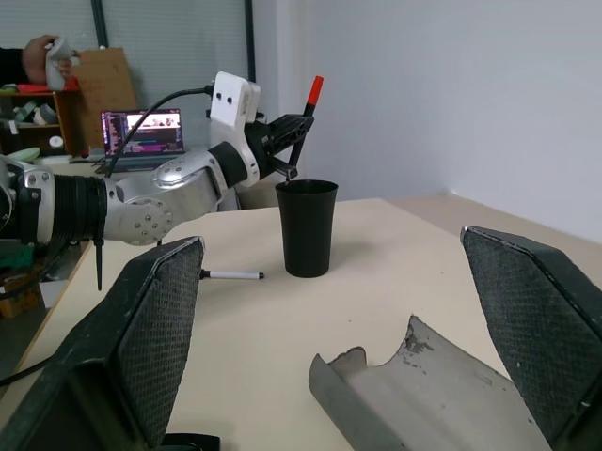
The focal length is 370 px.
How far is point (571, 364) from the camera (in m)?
0.062
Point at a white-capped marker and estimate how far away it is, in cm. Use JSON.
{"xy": [231, 275], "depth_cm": 47.9}
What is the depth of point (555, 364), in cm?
6.6
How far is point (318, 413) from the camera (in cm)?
27.3
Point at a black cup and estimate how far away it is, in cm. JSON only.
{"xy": [307, 229], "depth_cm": 45.7}
